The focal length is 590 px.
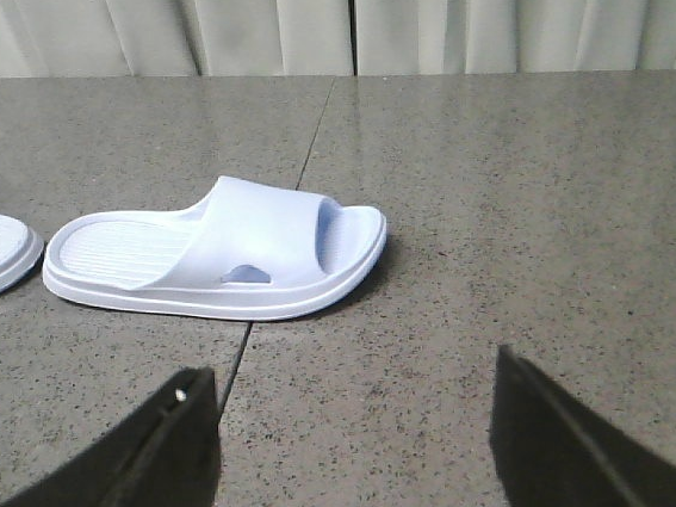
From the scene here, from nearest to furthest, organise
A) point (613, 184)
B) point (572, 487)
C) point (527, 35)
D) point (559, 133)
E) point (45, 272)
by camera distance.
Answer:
point (572, 487), point (45, 272), point (613, 184), point (559, 133), point (527, 35)

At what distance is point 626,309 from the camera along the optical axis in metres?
0.369

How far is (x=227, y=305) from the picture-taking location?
37.8 cm

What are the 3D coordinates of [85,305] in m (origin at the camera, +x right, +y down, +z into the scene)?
(-0.172, 0.036, 0.403)

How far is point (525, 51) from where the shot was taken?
26.81 inches

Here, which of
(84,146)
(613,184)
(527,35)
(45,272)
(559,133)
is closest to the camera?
(45,272)

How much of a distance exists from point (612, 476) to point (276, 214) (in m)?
0.332

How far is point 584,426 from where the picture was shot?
0.085 meters

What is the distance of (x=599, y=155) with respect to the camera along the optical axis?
524 millimetres

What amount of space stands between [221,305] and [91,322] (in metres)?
0.089

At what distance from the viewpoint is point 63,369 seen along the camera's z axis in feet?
1.178

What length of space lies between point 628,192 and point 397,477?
1.045ft

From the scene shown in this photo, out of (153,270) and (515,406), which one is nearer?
(515,406)

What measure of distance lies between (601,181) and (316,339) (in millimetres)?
285

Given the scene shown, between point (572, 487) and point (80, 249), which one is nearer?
point (572, 487)

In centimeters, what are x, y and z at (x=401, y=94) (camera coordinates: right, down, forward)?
(7.1, -17.8, 65.8)

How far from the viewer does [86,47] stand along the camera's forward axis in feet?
2.410

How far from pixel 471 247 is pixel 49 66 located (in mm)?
618

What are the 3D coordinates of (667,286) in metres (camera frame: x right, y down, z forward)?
(0.213, 0.022, 0.383)

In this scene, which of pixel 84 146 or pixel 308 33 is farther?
pixel 308 33

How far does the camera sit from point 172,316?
1.281 ft

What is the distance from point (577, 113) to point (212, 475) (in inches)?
22.76

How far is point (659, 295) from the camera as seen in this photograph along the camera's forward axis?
1.239 feet
